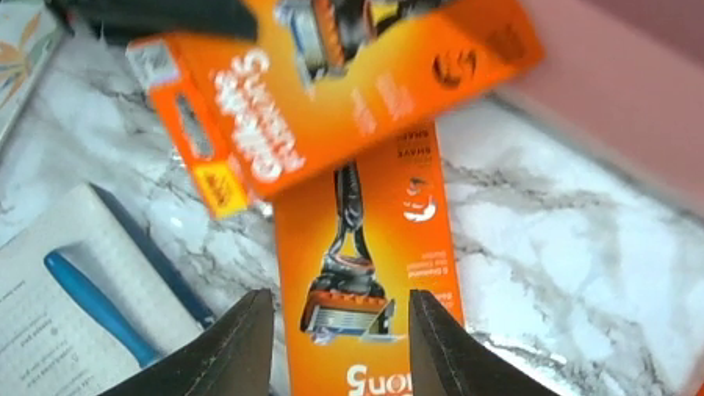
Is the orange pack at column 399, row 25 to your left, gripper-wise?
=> Nope
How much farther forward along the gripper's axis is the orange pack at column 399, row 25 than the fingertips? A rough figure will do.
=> 21 centimeters
